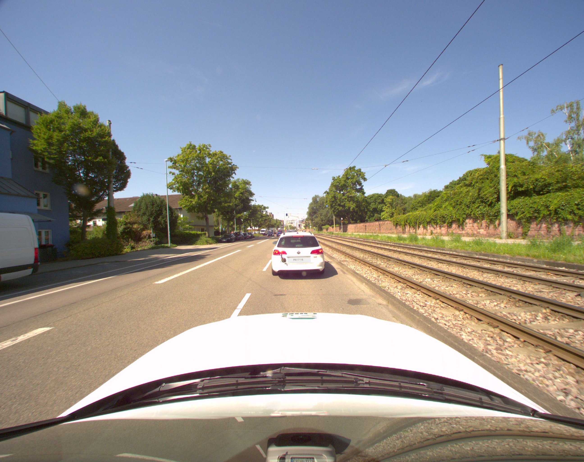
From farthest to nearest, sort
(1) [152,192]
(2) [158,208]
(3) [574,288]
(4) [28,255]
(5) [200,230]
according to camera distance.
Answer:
(5) [200,230], (1) [152,192], (2) [158,208], (4) [28,255], (3) [574,288]

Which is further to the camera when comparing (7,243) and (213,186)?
(213,186)

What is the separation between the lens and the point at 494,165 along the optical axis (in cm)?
1688

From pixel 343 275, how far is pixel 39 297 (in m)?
8.64

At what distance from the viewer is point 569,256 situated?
22.7 ft

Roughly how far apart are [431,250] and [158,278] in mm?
12845

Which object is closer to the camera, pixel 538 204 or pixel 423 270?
pixel 423 270

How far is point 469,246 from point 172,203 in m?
47.4

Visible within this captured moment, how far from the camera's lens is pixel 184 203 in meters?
30.4

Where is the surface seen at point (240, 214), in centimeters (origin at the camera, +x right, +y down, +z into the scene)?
(-1300, -341, 5098)

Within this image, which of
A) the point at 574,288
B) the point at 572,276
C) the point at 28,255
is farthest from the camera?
the point at 28,255

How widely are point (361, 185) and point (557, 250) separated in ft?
181

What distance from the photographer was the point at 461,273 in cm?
660

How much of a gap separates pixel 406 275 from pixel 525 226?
1361 cm

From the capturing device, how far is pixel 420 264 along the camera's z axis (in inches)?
335

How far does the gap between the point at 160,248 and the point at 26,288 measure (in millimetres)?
17802

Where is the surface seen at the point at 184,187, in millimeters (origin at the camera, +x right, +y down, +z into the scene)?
(-15930, -5913, 31193)

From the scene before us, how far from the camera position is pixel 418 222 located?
2452 centimetres

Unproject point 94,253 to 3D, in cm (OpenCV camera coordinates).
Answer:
(-1437, 169, 1558)

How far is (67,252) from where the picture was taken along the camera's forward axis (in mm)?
17393

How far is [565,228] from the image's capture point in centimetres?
1217

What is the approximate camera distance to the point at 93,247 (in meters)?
15.4

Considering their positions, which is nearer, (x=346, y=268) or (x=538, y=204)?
(x=346, y=268)
